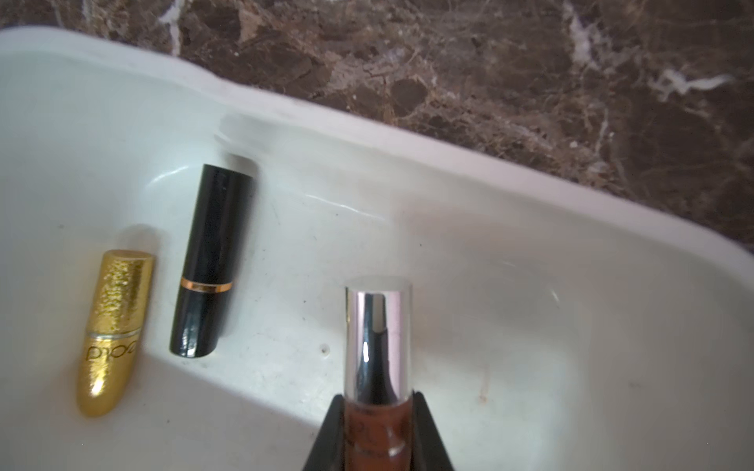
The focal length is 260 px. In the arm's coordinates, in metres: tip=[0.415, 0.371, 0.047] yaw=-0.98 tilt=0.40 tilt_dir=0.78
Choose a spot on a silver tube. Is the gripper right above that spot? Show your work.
Silver tube: pixel (388, 365)
Spot straight below the gripper: (375, 387)
Gap right in the image: about 0.005 m
Gap up in the image: about 0.016 m
Image right, in the arm's axes = (cos(yaw), sin(yaw)) = (cos(-0.98), sin(-0.98)) = (0.557, -0.830)
Image up, in the arm's axes = (-sin(yaw), cos(yaw)) = (0.830, 0.557)
Move = gap right * image right + gap up * image up = 0.005 * (0.557, -0.830) + 0.016 * (0.830, 0.557) = (0.016, 0.005) m
New position = tip + move = (0.415, 0.371) + (0.016, 0.005) = (0.431, 0.376) m
Distance to move = sqrt(0.016^2 + 0.005^2) = 0.017 m
Lined up (within 0.02 m)? 0.017 < 0.02, so yes
